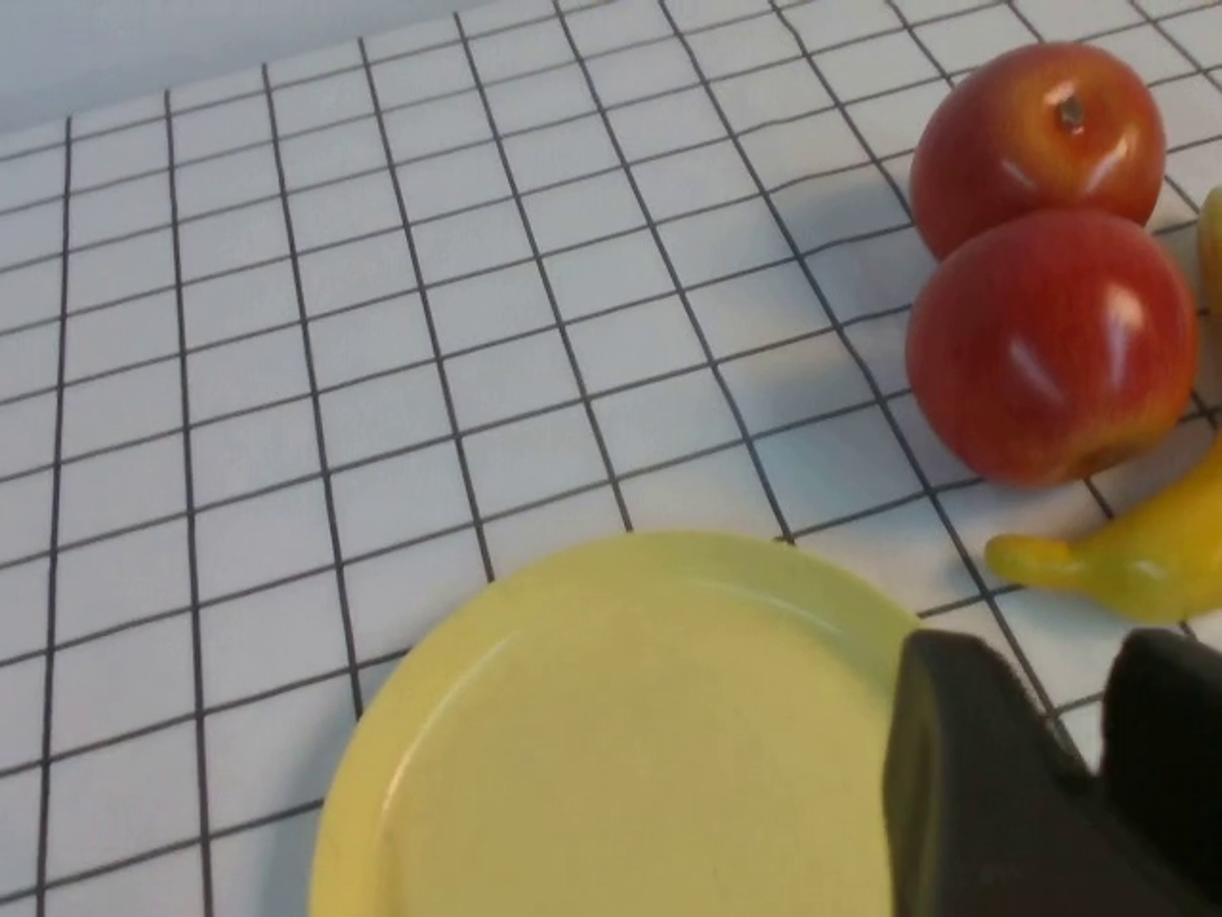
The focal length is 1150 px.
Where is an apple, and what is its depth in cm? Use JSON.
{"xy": [1051, 348], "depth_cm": 31.8}
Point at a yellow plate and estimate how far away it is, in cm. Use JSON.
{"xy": [642, 730], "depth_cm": 33.6}
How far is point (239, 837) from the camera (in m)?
0.338
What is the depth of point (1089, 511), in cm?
36.0
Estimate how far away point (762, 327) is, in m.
0.433
